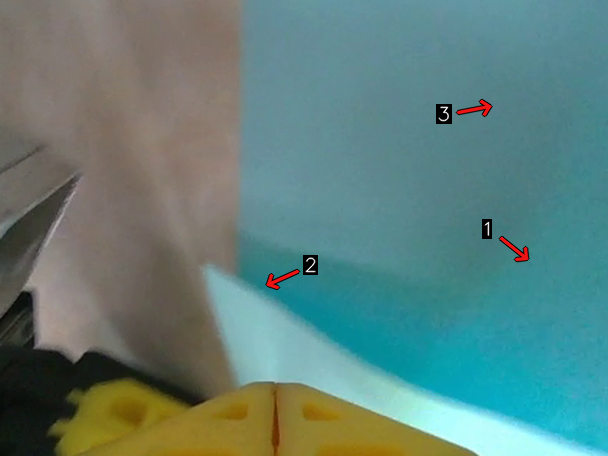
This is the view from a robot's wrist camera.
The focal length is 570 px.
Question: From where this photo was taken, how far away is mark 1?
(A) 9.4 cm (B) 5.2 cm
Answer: (A) 9.4 cm

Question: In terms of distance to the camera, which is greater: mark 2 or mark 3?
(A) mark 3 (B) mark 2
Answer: (B) mark 2

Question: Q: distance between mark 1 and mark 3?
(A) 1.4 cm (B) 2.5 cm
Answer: (B) 2.5 cm

